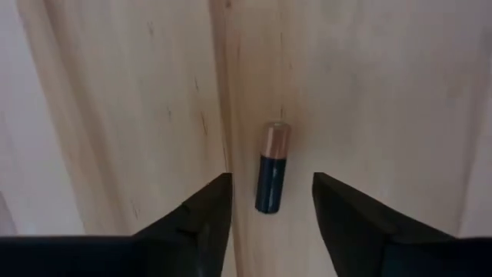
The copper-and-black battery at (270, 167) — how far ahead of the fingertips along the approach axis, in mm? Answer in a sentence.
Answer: The gripper's remaining advance to be level with the copper-and-black battery at (270, 167) is 20 millimeters.
